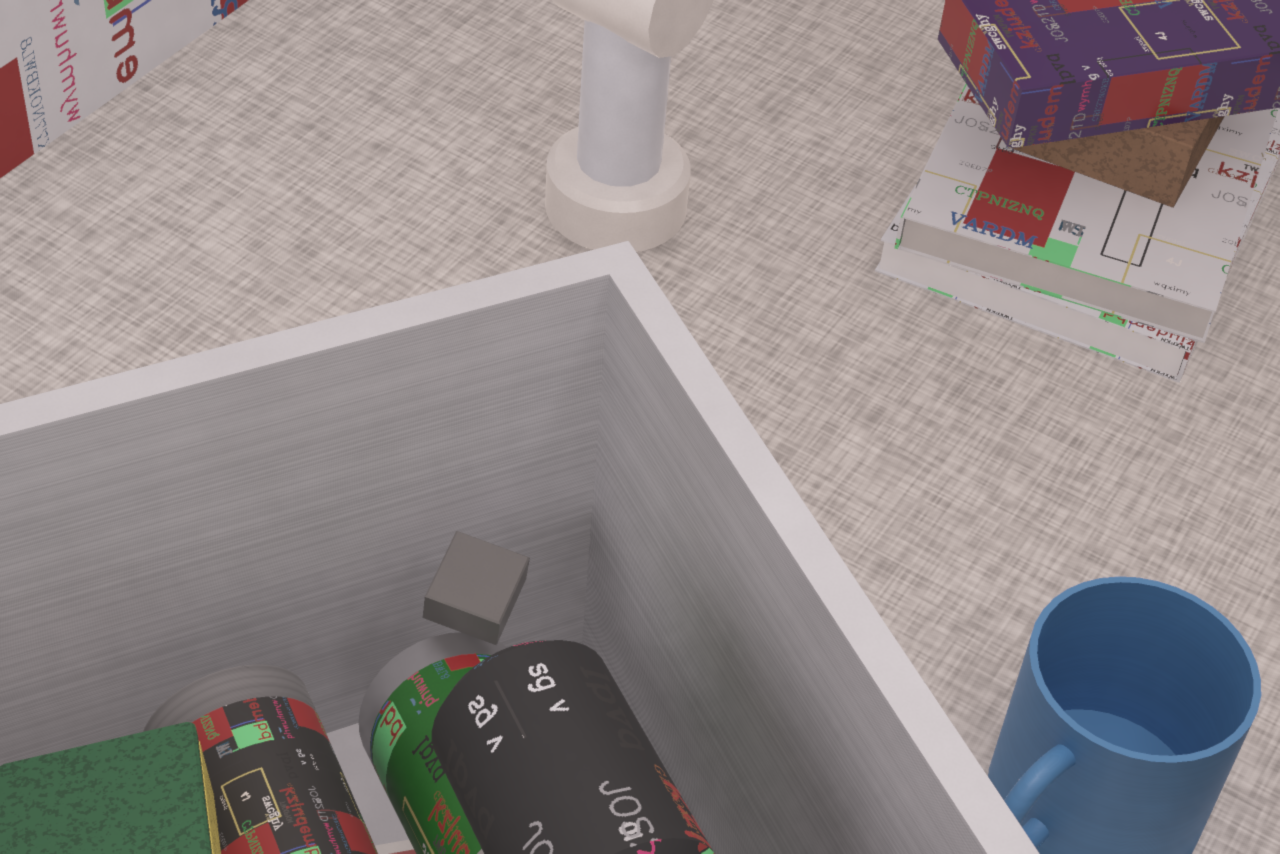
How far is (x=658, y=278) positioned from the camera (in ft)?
3.57

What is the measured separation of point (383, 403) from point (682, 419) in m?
0.11

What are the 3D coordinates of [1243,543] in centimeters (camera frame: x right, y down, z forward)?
(27.8, 5.4, 99.1)

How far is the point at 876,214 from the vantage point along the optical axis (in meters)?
1.14

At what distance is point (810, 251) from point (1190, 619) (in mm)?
333

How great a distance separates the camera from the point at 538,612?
34.92 inches

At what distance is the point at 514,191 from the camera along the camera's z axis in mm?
1129

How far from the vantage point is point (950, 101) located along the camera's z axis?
47.49 inches

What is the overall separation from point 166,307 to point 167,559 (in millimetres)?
311

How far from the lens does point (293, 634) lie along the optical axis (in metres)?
0.83

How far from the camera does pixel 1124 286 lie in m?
1.05

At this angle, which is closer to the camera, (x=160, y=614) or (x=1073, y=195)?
(x=160, y=614)

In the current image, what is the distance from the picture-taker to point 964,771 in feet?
2.05

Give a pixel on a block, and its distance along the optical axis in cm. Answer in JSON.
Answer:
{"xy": [475, 587], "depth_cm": 78.8}

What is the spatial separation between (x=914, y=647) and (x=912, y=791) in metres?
0.30

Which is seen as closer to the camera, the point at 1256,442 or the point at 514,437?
the point at 514,437

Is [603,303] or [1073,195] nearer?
[603,303]

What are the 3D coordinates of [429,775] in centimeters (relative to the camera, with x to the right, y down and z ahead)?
(-7.2, 12.0, 73.8)
